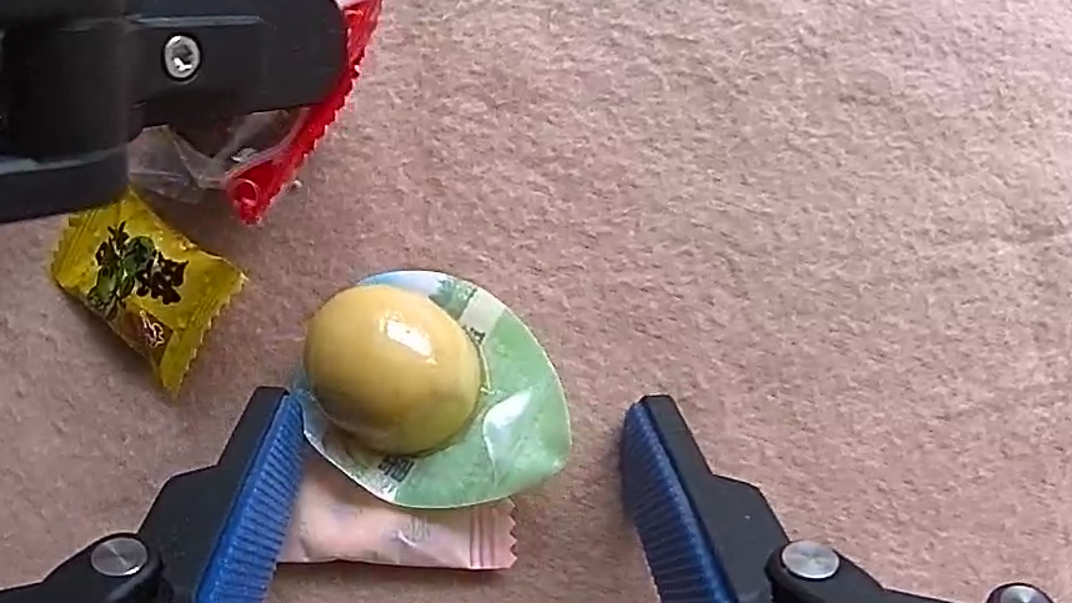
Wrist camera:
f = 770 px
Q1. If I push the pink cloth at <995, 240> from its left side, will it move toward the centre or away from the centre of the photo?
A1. away from the centre

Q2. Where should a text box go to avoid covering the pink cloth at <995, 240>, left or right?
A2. left

